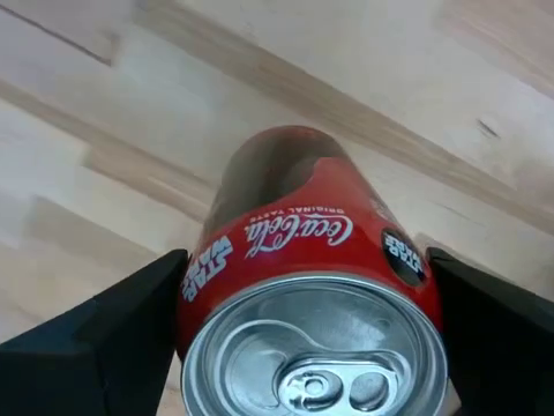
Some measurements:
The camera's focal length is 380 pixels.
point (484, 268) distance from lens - 211 mm
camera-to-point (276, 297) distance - 71 mm
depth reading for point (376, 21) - 171 mm
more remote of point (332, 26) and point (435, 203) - Point (435, 203)
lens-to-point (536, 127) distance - 182 mm
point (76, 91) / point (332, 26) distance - 136 mm
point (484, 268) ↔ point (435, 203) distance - 50 mm
